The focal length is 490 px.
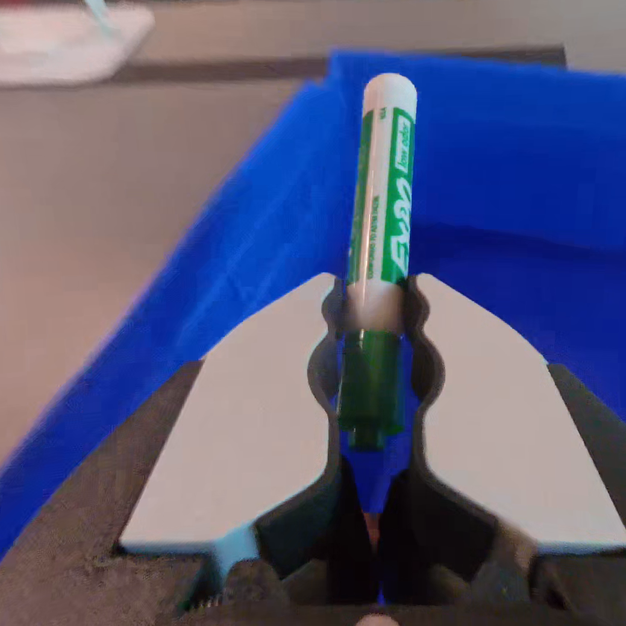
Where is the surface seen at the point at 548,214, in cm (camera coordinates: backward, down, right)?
(-27.4, -5.9, 14.3)

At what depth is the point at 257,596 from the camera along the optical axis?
0.191ft

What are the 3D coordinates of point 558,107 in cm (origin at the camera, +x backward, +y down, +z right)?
(-23.1, -10.4, 12.6)

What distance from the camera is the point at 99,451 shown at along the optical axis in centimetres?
8.1

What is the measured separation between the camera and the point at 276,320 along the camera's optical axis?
109 mm

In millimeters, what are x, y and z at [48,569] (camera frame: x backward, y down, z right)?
(-65, 32, -32)

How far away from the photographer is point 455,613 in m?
0.051

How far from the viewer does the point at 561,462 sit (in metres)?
0.070

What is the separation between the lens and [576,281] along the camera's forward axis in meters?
0.266

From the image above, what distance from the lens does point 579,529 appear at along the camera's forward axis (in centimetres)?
6.1

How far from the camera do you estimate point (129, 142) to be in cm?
43.3

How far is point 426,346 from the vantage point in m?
0.098

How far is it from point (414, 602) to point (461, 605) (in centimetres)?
15.6
